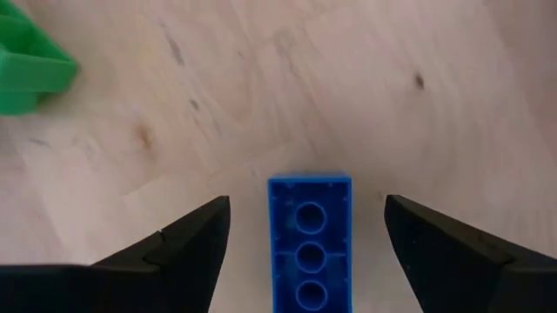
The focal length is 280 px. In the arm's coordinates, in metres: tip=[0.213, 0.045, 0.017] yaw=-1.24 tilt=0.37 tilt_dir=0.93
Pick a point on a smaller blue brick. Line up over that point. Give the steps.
Smaller blue brick: pixel (310, 198)
Where the gripper would land: (307, 205)
Gap right in the picture ≈ 0.001 m
Gap up in the picture ≈ 0.003 m
Picture right, in the arm's axes = (cos(yaw), sin(yaw)) = (cos(-1.24), sin(-1.24)) = (0.325, -0.946)
Picture up, in the arm's axes = (-sin(yaw), cos(yaw)) = (0.946, 0.325)
Move = gap right × picture right + gap up × picture up = 0.001 × (0.325, -0.946) + 0.003 × (0.946, 0.325) = (0.003, 0.000) m
Goal = tip + move = (0.213, 0.045) + (0.003, 0.000) = (0.216, 0.045) m
Distance to move = √(0.003² + 0.000²) = 0.003 m
Lined up before moving (within 0.02 m)? 0.003 < 0.02, so yes
